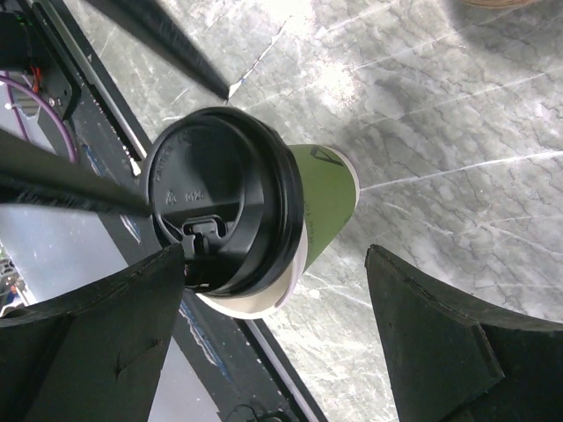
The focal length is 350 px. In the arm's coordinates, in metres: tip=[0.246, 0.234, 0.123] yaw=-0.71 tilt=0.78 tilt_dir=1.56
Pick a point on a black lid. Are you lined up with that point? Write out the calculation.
Black lid: pixel (225, 191)
Where the gripper would land, going straight down: (275, 252)
Offset right in the picture ≈ -0.013 m
Offset up in the picture ≈ 0.028 m
Picture right, in the arm's axes = (cos(yaw), sin(yaw)) = (cos(-0.71), sin(-0.71)) = (0.758, -0.652)
Picture up, in the arm's axes = (-sin(yaw), cos(yaw)) = (0.652, 0.758)
Move = offset right * picture right + offset up * picture up = -0.013 * (0.758, -0.652) + 0.028 * (0.652, 0.758) = (0.008, 0.030) m
Target = tip + move = (0.246, 0.234) + (0.008, 0.030) = (0.254, 0.264) m
Distance to move = sqrt(0.008^2 + 0.030^2) = 0.031 m
Lined up (within 0.02 m)? 0.031 >= 0.02, so no
